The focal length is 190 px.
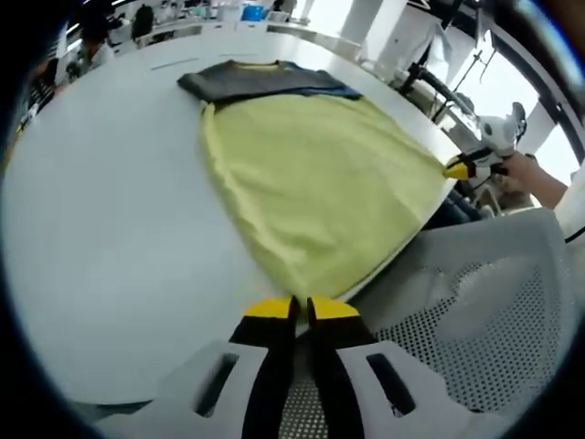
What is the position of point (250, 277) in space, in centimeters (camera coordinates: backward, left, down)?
(-12.6, 3.4, 4.2)

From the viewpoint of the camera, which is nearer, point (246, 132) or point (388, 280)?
point (388, 280)

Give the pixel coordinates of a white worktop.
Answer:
[109, 211]

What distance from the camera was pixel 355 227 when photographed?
17.0 cm

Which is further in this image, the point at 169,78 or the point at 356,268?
the point at 169,78

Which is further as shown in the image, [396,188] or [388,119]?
[388,119]

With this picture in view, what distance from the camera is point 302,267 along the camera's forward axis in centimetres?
14.0

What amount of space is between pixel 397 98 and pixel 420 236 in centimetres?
50.9

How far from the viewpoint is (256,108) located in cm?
22.1

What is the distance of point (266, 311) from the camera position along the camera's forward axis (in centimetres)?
9.2

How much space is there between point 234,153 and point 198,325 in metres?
0.151

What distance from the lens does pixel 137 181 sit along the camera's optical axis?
0.132 metres

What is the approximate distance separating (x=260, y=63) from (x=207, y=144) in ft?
1.079

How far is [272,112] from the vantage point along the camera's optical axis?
225 mm

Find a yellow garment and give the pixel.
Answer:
(319, 187)

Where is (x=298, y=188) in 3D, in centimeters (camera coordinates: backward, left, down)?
(-17.3, 0.2, -2.4)

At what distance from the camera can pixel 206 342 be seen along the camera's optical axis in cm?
9.5

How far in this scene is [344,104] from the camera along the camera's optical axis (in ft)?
0.977

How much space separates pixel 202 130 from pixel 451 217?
905mm
